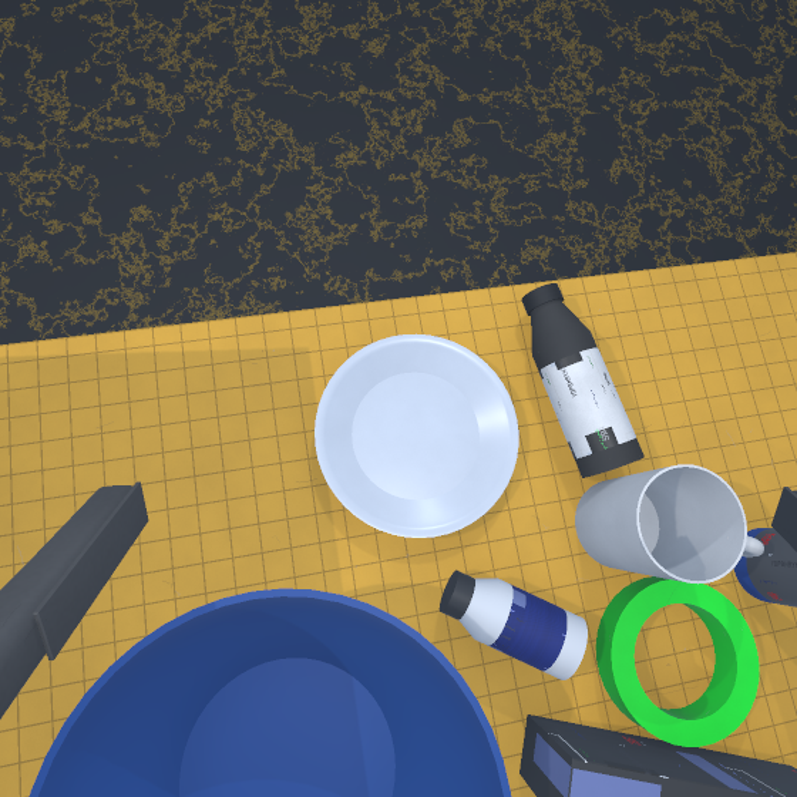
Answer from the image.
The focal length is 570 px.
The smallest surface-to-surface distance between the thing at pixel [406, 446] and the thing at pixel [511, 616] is 0.025 meters.
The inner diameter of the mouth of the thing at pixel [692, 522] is 0.068 meters.
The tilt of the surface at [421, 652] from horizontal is 68 degrees.
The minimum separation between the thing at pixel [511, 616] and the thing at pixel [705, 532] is 0.043 meters.
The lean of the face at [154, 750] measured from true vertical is 35 degrees.
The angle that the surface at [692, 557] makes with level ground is 89 degrees.
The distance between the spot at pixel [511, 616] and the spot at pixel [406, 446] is 0.139 meters.
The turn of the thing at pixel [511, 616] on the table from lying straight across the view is 24 degrees.
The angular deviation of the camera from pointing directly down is 14 degrees.
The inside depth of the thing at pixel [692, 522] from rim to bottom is 0.092 meters.
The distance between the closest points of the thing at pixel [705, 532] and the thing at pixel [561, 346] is 0.008 meters.
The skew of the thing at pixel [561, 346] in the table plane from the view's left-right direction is 70 degrees.
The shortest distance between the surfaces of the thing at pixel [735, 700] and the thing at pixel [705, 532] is 0.009 meters.
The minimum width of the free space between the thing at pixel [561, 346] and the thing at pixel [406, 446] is 0.029 meters.
